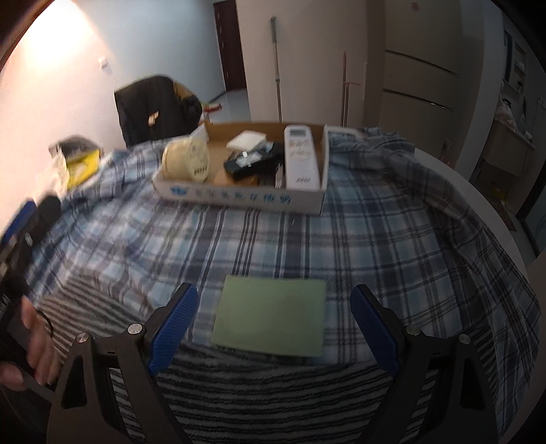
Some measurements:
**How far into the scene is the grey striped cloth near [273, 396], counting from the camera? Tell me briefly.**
11.4 cm, roughly.

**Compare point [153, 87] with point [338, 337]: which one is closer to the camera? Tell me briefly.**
It looks like point [338, 337] is nearer.

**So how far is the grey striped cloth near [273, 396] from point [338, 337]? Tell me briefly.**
They're about 7.5 cm apart.

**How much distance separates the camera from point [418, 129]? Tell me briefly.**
Point [418, 129] sits about 97.2 cm away.

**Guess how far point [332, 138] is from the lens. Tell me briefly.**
35.6 cm or so.

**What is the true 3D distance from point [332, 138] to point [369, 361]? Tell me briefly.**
35.8 cm

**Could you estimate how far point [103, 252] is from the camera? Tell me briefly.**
The camera is 23.2 cm from point [103, 252].

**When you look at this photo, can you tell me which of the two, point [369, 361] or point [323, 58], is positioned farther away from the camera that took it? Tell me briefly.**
My answer is point [323, 58].

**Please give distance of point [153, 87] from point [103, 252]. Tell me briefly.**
141.0 cm

